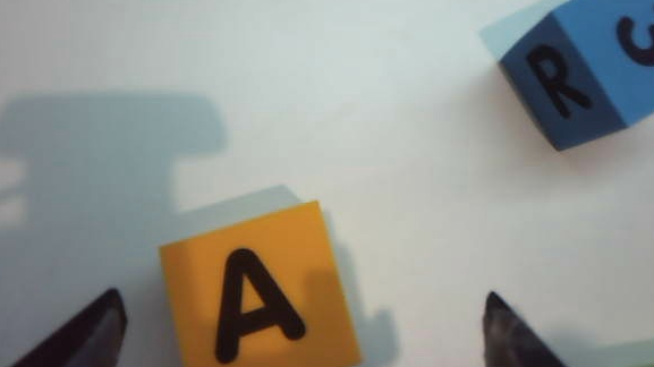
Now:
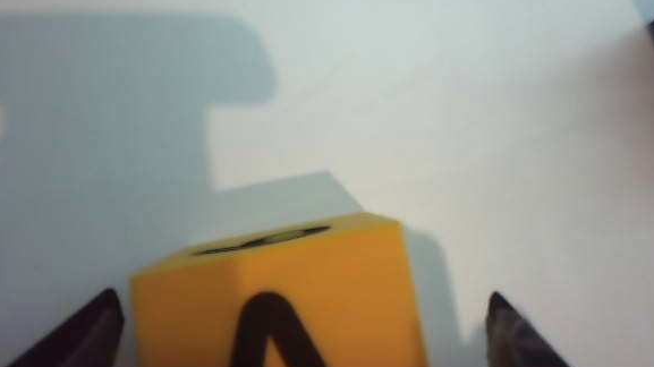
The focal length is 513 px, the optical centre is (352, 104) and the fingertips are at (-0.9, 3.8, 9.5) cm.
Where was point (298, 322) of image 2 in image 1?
[261, 264]
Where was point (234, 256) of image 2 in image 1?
[220, 230]
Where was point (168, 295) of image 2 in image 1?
[182, 255]
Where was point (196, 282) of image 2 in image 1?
[198, 246]
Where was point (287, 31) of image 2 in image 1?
[243, 91]
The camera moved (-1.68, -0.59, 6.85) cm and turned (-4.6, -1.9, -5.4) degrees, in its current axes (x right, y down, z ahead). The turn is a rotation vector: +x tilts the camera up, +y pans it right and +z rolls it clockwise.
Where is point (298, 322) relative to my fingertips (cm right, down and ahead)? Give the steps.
In image 1: (261, 264)
Lens distortion: small
With the camera's turn undone = (261, 264) rotated by (4.6, 1.9, 5.4) degrees = (268, 211)
Parallax in y = 211 - 322 = -111 px
Pixels from centre = 211 - 104 = 107 px
Depth = (focal length · move down - pixels from centre · move ahead) / parallax = (513 · (-0.59) - 107 · 6.85) / (-111) = (-302.67 - 732.95) / (-111) = -1035.62 / (-111) = 9.3 cm
Right of the camera = (x - centre x) · depth / focal length = (298 - 352) · 9.3 / 513 = -1.0 cm
Down from the camera = (y - centre y) · depth / focal length = (322 - 104) · 9.3 / 513 = 4.0 cm
From the fingertips = (right, down, depth) - fingertips = (-1.0, 4.0, 9.3) - (-0.9, 3.8, 9.5) = (-0.1, 0.2, -0.2) cm
If I closed now, would that point be between the fingertips? yes
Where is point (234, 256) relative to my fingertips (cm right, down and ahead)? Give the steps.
In image 1: (220, 230)
Lens distortion: small
With the camera's turn undone = (220, 230) rotated by (4.6, 1.9, 5.4) degrees = (231, 175)
Parallax in y = 175 - 256 = -81 px
Pixels from centre = 175 - 104 = 71 px
Depth = (focal length · move down - pixels from centre · move ahead) / parallax = (513 · (-0.59) - 71 · 6.85) / (-81) = (-302.67 - 486.35) / (-81) = -789.02 / (-81) = 9.7 cm
Right of the camera = (x - centre x) · depth / focal length = (234 - 352) · 9.7 / 513 = -2.2 cm
Down from the camera = (y - centre y) · depth / focal length = (256 - 104) · 9.7 / 513 = 2.9 cm
From the fingertips = (right, down, depth) - fingertips = (-2.2, 2.9, 9.7) - (-0.9, 3.8, 9.5) = (-1.3, -0.9, 0.2) cm
If I closed now, would that point be between the fingertips? maybe
